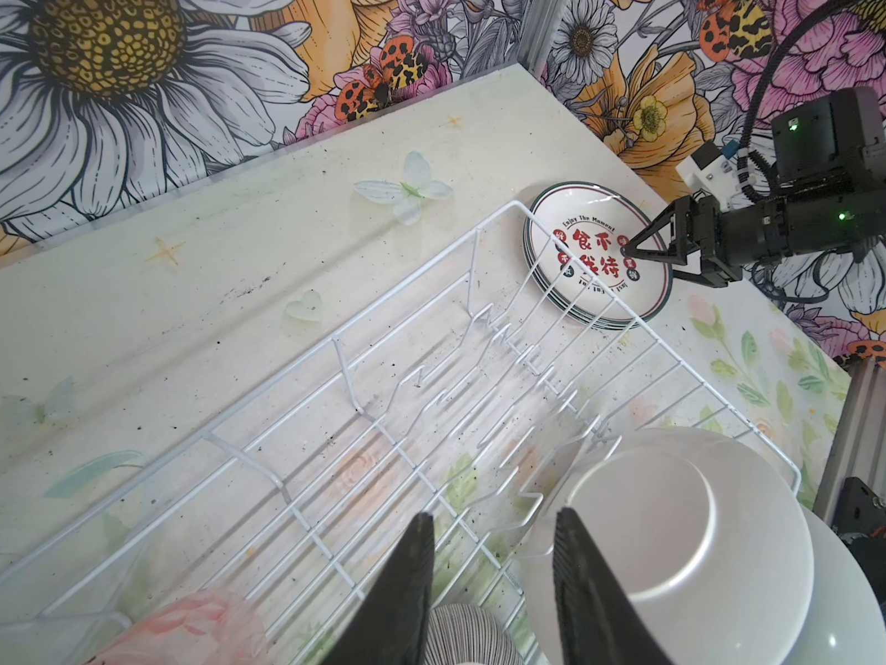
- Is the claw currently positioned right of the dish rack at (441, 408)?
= yes
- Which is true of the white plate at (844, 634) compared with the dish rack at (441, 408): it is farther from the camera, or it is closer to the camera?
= closer
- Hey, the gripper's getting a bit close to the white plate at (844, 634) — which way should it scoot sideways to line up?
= right
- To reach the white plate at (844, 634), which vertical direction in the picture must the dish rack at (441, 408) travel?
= down
